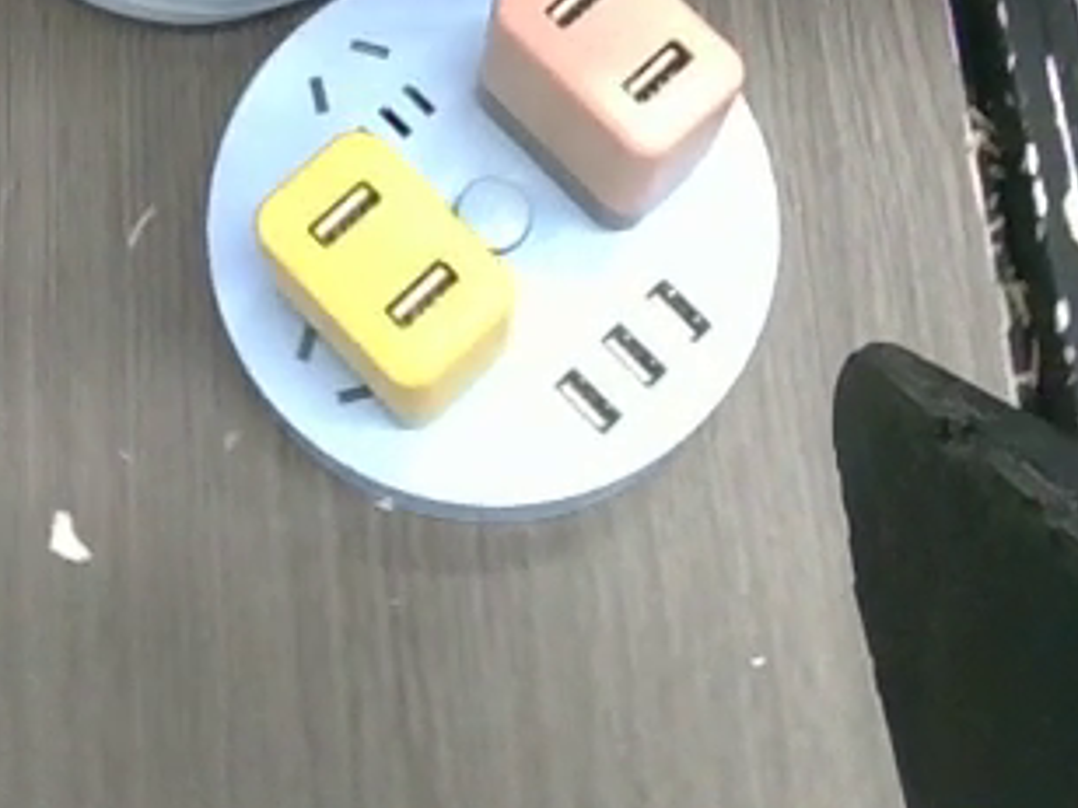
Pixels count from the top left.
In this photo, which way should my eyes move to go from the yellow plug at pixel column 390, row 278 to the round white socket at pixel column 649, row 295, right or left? right
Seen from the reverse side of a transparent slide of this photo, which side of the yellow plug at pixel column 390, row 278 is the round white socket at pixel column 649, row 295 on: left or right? left
